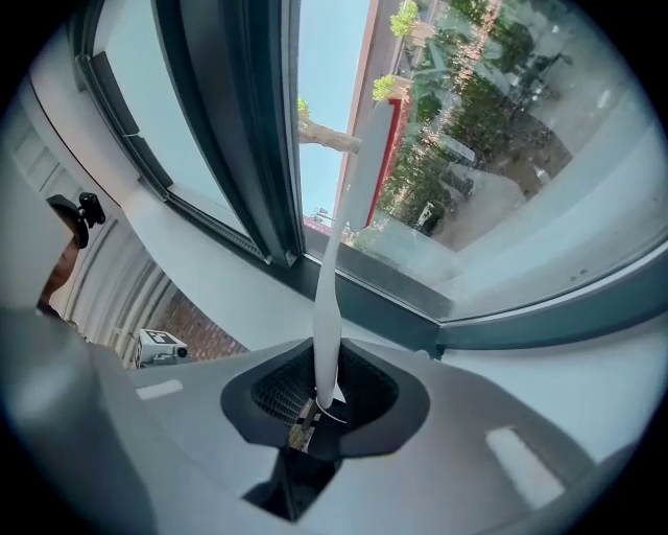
<question>Which is closer to where the photo was taken from, the squeegee at (x=327, y=302) or pixel (x=305, y=158)? Reply in plain English.</question>
<answer>The closer one is the squeegee at (x=327, y=302).</answer>
<question>Camera distance of pixel (x=293, y=271)? No need to be exact. Reply in plain English.</question>
<answer>About 53 centimetres from the camera.</answer>
<question>Between pixel (x=256, y=230) and pixel (x=328, y=179), which is nearer the lens? Reply in plain English.</question>
<answer>Closer: pixel (x=328, y=179)</answer>
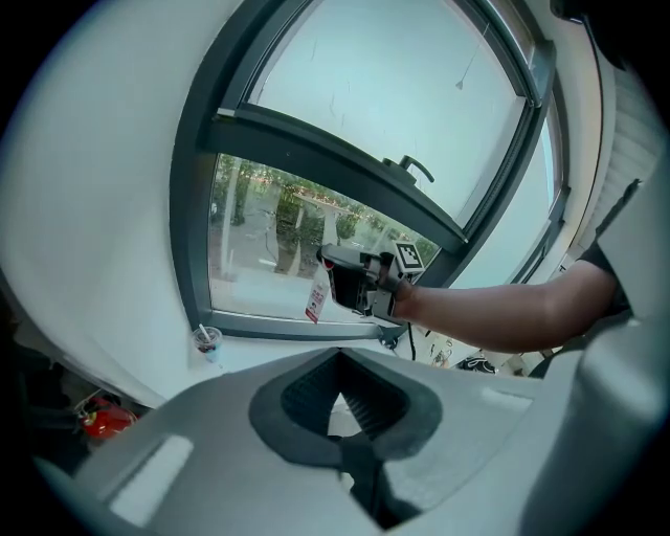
<question>Camera distance of pixel (x=429, y=178)? No need to be exact. Reply in plain English.</question>
<answer>About 40 centimetres from the camera.</answer>
<question>Between pixel (x=347, y=170) and pixel (x=284, y=219), which is nearer the lens? Reply in plain English.</question>
<answer>Closer: pixel (x=347, y=170)</answer>
